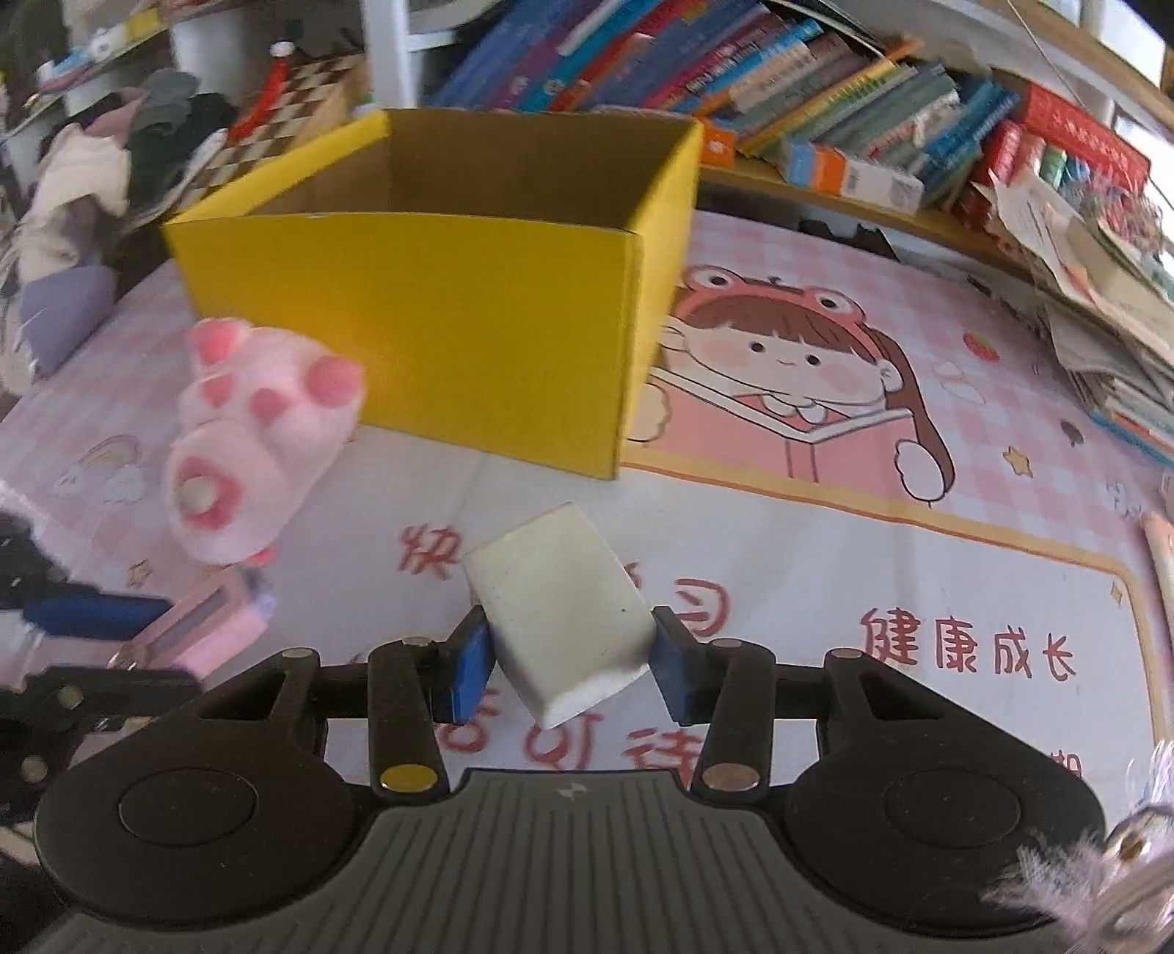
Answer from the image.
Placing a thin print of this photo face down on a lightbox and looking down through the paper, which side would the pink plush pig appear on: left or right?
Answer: right
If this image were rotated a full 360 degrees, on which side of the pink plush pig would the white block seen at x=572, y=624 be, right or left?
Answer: right
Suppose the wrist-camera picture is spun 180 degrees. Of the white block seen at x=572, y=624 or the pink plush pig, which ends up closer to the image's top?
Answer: the white block
